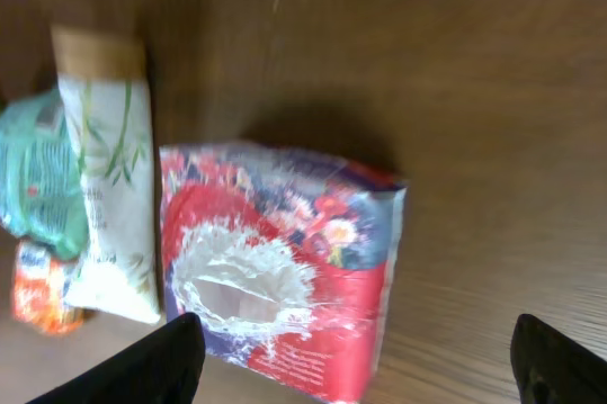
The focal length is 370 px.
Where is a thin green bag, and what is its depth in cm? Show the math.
Pixel: (39, 200)
Opposite edges: (21, 100), (45, 242)
Apparent size = √((45 − 21)² + (242 − 100)²) = 144 px
Physical size ≈ 10.1 cm
Depth = focal length × physical size / apparent size = 370 × 10.1 / 144 = 26.0 cm
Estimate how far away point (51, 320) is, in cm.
31.6
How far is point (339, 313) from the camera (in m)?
0.17
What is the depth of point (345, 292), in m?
0.17
